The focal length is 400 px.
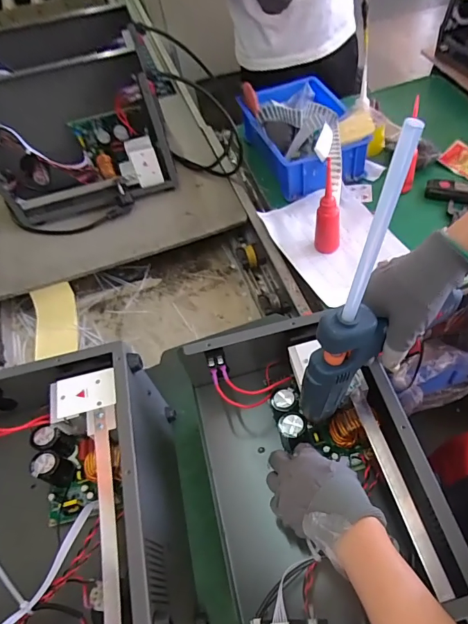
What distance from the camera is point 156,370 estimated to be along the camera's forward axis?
706 millimetres

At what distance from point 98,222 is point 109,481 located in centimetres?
73.6

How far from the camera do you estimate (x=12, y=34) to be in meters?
1.145

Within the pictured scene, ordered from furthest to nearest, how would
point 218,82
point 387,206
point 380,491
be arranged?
point 218,82
point 380,491
point 387,206

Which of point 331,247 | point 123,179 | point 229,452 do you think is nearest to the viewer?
point 229,452

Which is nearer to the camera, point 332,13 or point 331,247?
point 331,247

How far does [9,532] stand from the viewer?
0.477 metres

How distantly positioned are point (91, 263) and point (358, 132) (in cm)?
62.3

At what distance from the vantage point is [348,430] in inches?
16.24

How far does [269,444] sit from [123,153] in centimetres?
77.9

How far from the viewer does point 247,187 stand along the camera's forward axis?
3.430 ft

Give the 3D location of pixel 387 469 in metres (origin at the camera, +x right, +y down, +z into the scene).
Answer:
(0.154, 0.159, 0.356)

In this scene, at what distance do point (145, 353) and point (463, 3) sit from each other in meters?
1.211

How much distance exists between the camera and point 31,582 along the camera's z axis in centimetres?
44.1

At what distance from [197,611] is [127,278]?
748 mm

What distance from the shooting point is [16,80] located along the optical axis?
0.967m

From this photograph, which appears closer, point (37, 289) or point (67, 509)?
point (67, 509)

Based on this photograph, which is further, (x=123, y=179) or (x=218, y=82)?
(x=218, y=82)

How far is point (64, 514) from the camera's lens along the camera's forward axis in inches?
17.84

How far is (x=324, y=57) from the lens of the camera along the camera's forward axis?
1.231 meters

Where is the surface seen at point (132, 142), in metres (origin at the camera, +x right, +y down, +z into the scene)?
(-0.203, -0.332, 1.000)

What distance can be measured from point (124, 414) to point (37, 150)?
0.742 metres

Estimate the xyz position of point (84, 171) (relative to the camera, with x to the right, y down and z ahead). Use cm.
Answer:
(-31.7, -28.1, 104.0)
